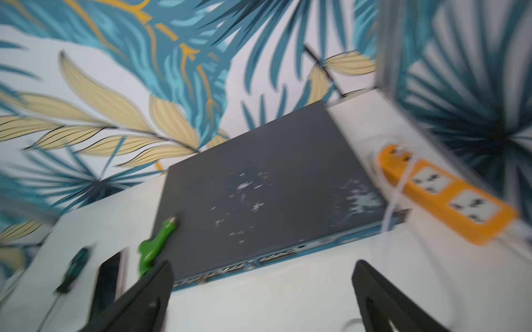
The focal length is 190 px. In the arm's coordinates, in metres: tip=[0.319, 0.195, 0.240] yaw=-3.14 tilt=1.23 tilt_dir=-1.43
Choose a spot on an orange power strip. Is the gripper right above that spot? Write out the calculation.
Orange power strip: at (473, 212)
Where the gripper would land: (325, 319)
Gap right in the picture ≈ 0.204 m
Gap up in the picture ≈ 0.091 m
Picture right, in the arm's axes = (cos(yaw), sin(yaw)) = (cos(-3.14), sin(-3.14)) = (-1.000, -0.002)
Picture up, in the arm's axes = (-sin(yaw), cos(yaw)) = (0.002, -1.000)
Move = gap right × picture right + gap up × picture up = 0.204 × (-1.000, -0.002) + 0.091 × (0.002, -1.000) = (-0.204, -0.091) m
Goal = tip + move = (0.319, 0.195) + (-0.204, -0.091) = (0.115, 0.104) m
Length of the move = √((-0.204)² + (-0.091)²) = 0.223 m
Lined up (within 0.02 m)? 0.223 ≥ 0.02, so no
